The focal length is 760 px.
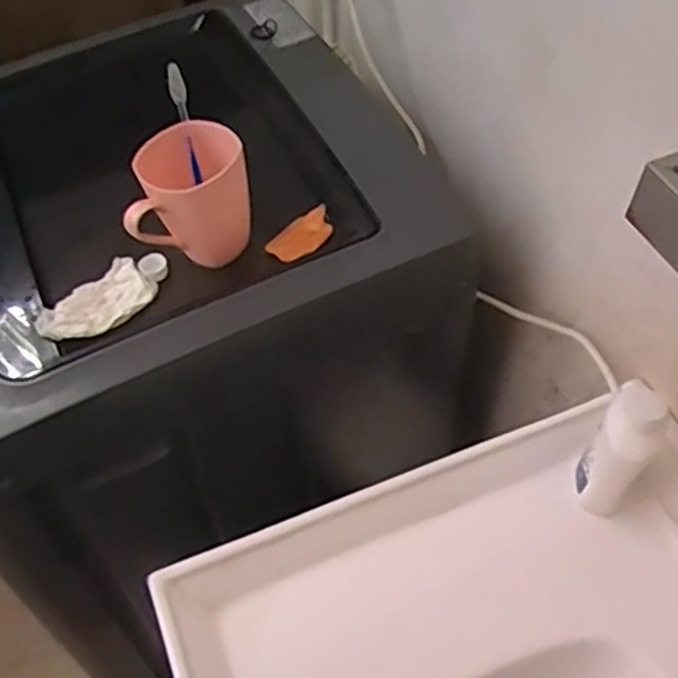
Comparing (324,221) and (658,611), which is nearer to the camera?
(658,611)

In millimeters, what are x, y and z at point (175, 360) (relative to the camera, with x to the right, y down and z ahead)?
(-141, 18, 655)

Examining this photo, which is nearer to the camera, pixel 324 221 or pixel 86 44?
pixel 324 221

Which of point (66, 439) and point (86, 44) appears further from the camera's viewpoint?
point (86, 44)

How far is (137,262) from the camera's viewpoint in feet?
2.307

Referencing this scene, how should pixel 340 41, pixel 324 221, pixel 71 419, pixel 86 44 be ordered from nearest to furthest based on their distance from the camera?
1. pixel 71 419
2. pixel 324 221
3. pixel 86 44
4. pixel 340 41

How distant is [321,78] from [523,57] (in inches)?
10.75

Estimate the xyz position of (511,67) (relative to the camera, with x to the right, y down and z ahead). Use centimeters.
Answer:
(18.2, -28.7, 79.1)

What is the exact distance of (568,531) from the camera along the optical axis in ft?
2.177

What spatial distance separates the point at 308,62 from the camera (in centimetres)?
92.9

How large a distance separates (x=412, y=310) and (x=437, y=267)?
57 millimetres

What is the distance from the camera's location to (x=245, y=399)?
74.1 centimetres

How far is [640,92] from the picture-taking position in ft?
1.977

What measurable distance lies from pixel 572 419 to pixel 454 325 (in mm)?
164

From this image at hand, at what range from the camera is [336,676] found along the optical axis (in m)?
0.640

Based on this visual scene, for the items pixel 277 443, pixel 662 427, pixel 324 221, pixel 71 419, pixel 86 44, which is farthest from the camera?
pixel 86 44

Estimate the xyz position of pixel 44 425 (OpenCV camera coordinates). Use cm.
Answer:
(-24.3, 7.1, 62.8)

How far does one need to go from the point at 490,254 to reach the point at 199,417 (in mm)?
402

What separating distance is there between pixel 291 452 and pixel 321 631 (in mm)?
234

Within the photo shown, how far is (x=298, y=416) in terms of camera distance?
2.628ft

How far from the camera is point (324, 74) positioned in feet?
3.076

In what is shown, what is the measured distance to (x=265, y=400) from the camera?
0.758m

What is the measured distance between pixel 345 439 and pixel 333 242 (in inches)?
9.71
